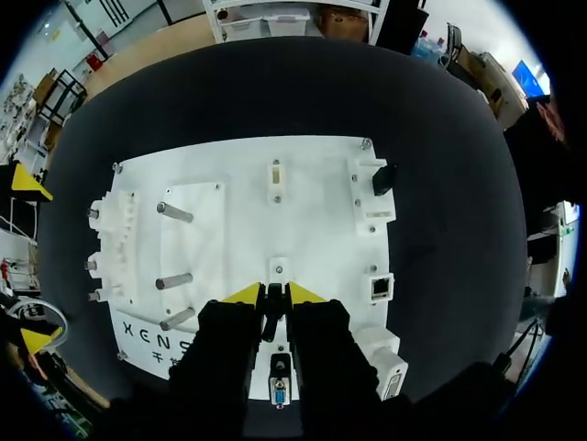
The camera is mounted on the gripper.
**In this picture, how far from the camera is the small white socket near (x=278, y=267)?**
roughly 14.7 centimeters

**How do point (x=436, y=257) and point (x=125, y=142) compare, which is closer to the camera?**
point (x=436, y=257)

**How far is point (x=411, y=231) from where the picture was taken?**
roughly 15.2 centimeters

